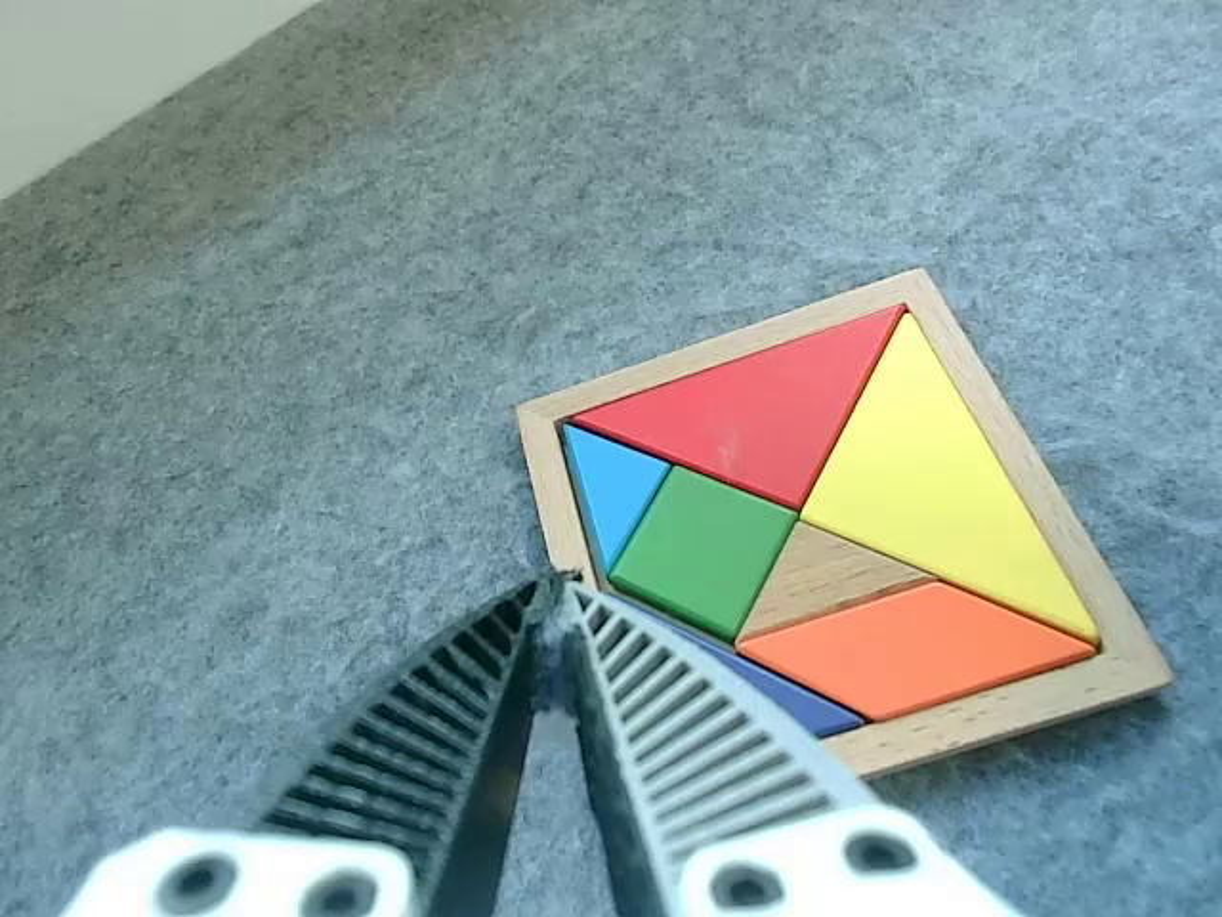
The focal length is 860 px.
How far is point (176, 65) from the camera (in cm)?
38.1
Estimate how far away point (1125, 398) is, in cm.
21.7
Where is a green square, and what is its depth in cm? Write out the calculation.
Location: (707, 551)
Opposite edges: (668, 612), (728, 488)
Span in pixels = sqrt((728 - 668)^2 + (612 - 488)^2) = 138 px
True span: about 3.5 cm
Depth = focal length * true span / span in pixels = 860 * 3.5 / 138 = 21.8 cm
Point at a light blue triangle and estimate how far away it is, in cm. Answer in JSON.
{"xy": [615, 493], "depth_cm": 22.5}
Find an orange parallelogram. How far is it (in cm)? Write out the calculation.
Location: (907, 648)
Opposite edges: (897, 590), (933, 706)
Span in pixels = sqrt((933 - 897)^2 + (706 - 590)^2) = 121 px
True span: about 2.6 cm
Depth = focal length * true span / span in pixels = 860 * 2.6 / 121 = 18.5 cm
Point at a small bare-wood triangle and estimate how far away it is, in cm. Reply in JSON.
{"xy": [831, 575], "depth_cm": 20.1}
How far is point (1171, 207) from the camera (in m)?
0.241
